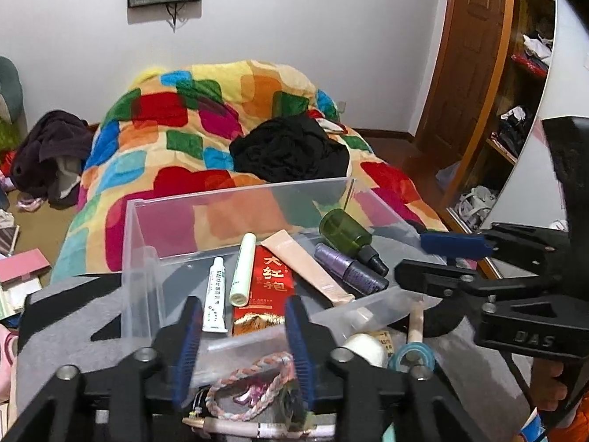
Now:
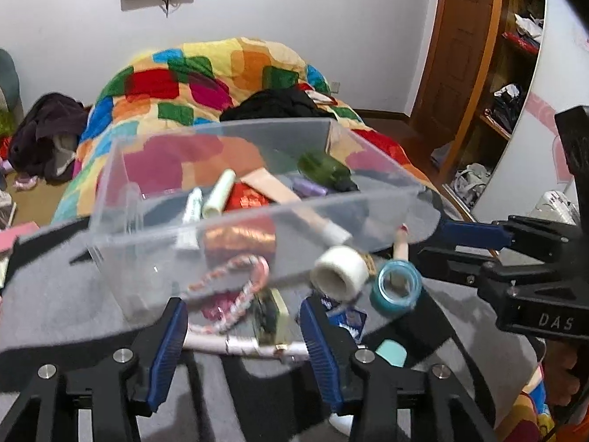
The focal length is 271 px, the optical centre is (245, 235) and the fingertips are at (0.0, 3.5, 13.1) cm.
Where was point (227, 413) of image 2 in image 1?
out of view
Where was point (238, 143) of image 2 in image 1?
[257, 200]
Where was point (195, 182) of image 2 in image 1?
[213, 241]
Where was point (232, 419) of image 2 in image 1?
out of view
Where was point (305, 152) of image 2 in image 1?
[326, 213]
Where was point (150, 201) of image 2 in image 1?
[167, 263]
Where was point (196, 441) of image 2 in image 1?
out of view
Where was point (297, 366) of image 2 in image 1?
out of view
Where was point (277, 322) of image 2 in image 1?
[306, 415]
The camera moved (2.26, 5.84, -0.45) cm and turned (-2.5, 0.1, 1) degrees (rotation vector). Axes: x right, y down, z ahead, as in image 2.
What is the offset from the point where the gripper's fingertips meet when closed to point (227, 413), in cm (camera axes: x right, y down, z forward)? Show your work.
In image 1: out of view, so can't triangulate
Depth by eye ≈ 13.3 cm
Right of the camera ≈ -1.0 cm
Down from the camera ≈ 10.4 cm
From the fingertips = (right, down, depth) - fingertips = (-1.0, 10.4, 13.3) - (0.0, 3.5, 13.1) = (-1.0, 6.9, 0.2) cm
Between the fingers? no
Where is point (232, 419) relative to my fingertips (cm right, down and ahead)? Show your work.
In image 1: out of view, so can't triangulate
Depth by eye ≈ 13.1 cm
Right of the camera ≈ -0.8 cm
Down from the camera ≈ 10.7 cm
From the fingertips = (right, down, depth) - fingertips = (-0.8, 10.7, 13.1) - (0.0, 3.5, 13.1) = (-0.8, 7.2, 0.0) cm
Between the fingers? no
